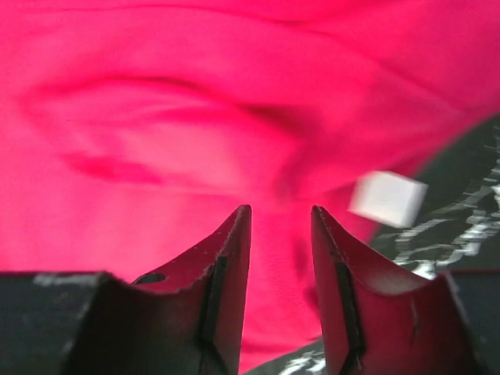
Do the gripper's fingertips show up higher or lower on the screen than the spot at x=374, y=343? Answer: higher
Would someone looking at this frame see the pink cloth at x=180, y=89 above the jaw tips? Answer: yes
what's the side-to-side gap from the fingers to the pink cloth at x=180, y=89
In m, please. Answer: left by 0.050 m
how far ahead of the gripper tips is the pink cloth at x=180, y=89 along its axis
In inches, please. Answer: 2.4 in
